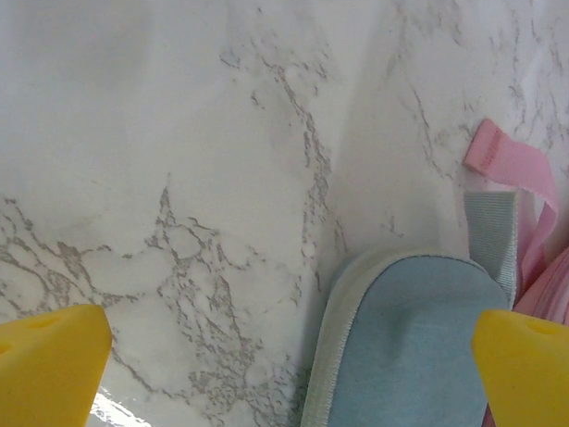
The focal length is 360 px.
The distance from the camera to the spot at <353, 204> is 14.7 cm.
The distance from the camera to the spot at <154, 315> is 11.8 cm.
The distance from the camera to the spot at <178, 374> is 12.5 cm.
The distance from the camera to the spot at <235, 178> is 12.2 cm.
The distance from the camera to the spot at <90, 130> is 10.0 cm.
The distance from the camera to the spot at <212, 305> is 12.6 cm.
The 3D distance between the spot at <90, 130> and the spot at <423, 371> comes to 13.0 cm.
